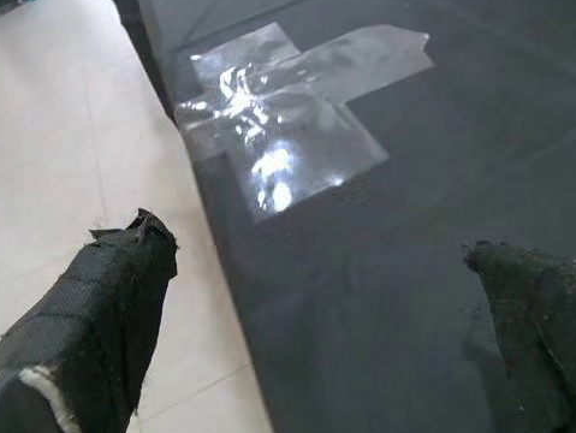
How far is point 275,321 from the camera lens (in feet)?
0.56

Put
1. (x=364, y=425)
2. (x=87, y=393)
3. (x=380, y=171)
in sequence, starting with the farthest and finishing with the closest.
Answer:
(x=380, y=171), (x=364, y=425), (x=87, y=393)

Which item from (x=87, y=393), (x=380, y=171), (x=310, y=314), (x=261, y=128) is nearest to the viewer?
(x=87, y=393)

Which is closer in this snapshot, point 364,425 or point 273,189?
point 364,425

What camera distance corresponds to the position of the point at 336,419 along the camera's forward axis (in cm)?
14.4

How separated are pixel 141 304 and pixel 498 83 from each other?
199 millimetres

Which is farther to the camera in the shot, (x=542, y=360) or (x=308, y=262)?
(x=308, y=262)

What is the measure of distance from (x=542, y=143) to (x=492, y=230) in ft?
0.16

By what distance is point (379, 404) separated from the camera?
0.14m

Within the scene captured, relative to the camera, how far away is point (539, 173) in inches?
7.12

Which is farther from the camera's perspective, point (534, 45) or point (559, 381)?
point (534, 45)

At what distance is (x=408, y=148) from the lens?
20.8 cm

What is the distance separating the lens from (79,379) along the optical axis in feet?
0.21

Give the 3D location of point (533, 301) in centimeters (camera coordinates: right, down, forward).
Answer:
(4.1, 1.4, 8.1)

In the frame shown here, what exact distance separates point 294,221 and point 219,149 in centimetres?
7.0

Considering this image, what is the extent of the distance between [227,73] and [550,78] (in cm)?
17.8

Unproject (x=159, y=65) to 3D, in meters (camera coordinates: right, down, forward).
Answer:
(-0.090, -0.105, 0.335)

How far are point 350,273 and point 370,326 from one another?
0.02m

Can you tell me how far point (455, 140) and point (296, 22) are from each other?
162 mm

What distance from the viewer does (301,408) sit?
0.486 ft

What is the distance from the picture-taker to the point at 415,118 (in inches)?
8.66

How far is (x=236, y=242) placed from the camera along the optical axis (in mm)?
199

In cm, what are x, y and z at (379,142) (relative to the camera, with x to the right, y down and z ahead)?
(4.1, -3.3, 21.6)
